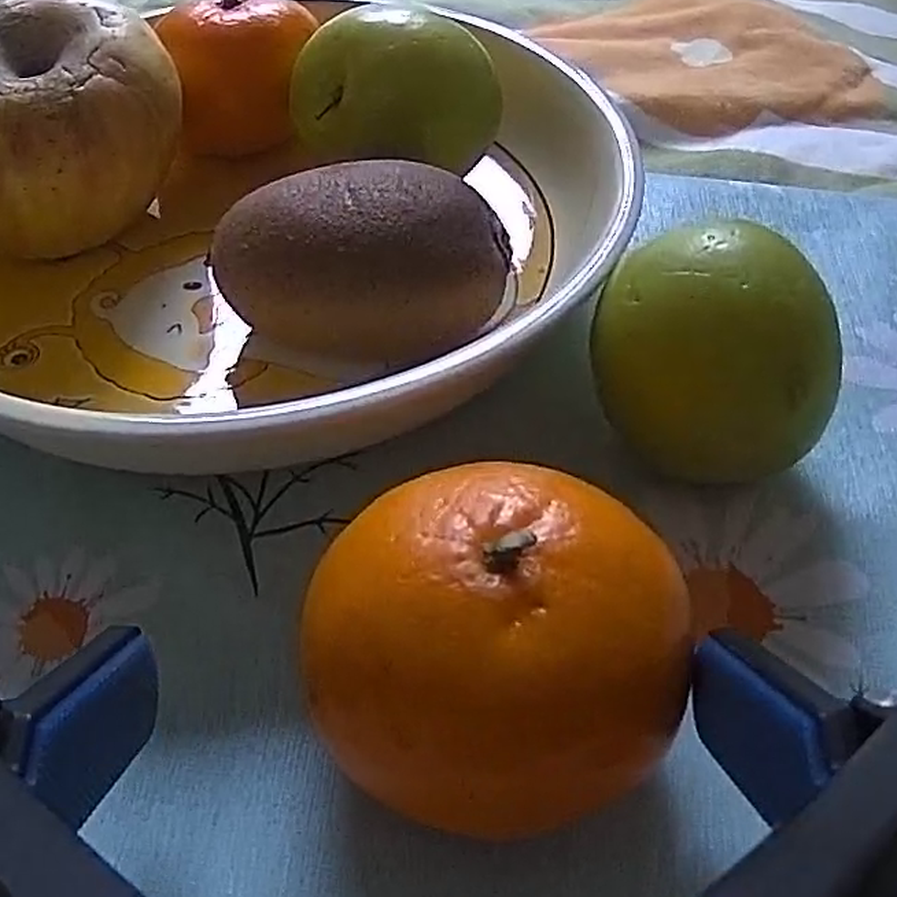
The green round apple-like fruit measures 5.1 centimetres across.
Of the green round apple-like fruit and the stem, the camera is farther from the green round apple-like fruit.
